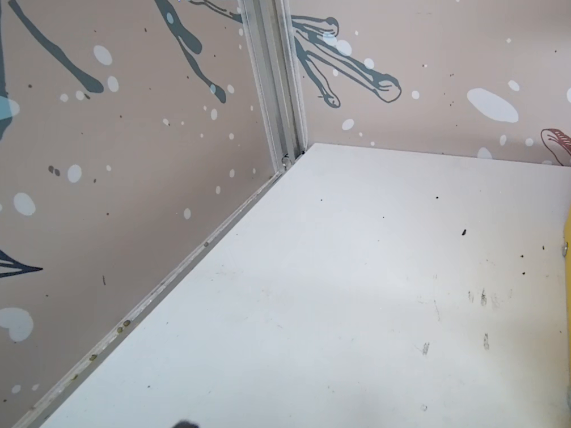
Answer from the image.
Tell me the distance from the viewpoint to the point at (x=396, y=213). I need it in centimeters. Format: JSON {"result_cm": 35.4}
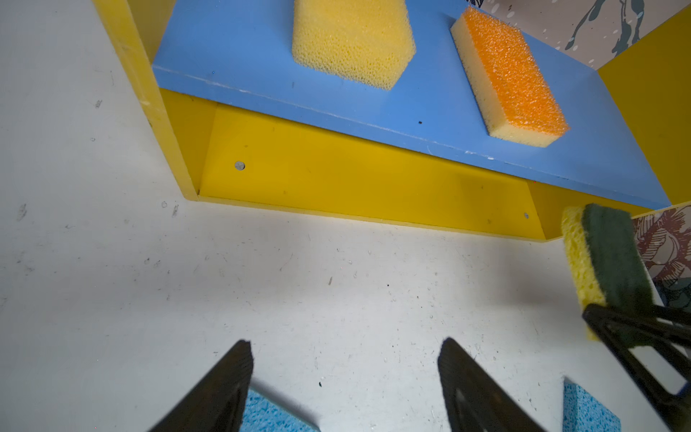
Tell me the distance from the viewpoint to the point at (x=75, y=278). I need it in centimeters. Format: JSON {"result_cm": 18.2}
